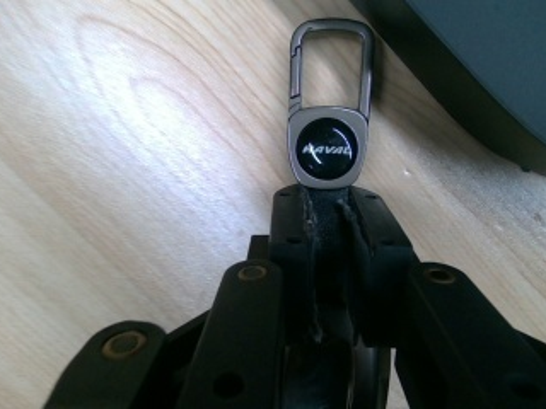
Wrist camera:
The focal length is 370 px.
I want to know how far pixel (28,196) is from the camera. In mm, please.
115
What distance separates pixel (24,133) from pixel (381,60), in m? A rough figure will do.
0.10
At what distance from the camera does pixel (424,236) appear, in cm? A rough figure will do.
11
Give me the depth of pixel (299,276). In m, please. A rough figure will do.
0.07
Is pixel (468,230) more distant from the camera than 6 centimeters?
yes
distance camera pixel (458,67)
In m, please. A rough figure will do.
0.07
